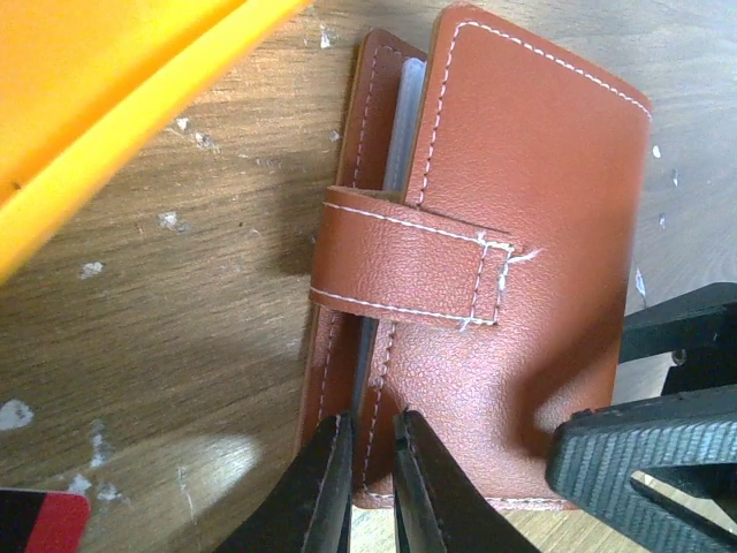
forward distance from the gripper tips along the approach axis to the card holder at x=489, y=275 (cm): 1.2
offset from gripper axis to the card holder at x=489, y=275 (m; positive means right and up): (0.024, 0.033)
